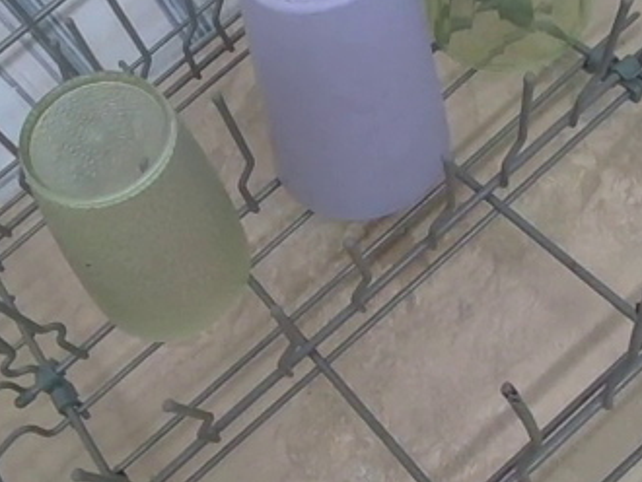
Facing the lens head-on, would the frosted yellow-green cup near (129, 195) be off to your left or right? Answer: right
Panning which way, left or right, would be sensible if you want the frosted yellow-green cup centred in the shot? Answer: left
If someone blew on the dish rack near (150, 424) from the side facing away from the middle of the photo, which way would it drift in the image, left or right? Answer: right
